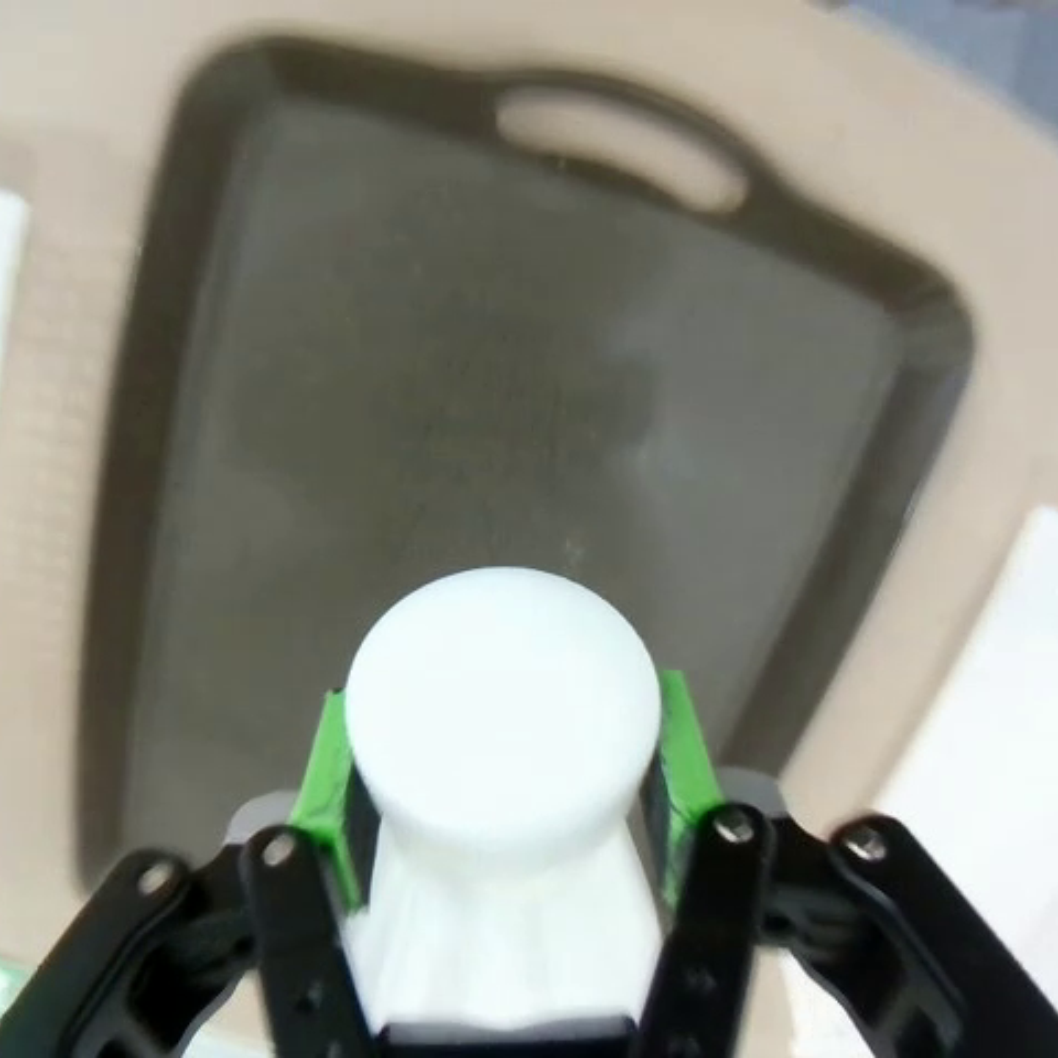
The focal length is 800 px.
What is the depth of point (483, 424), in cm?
28.2
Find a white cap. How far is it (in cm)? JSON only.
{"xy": [503, 710], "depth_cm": 12.8}
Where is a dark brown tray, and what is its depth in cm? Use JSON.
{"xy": [430, 347], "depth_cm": 27.1}
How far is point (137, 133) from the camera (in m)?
0.24
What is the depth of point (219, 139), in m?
0.22
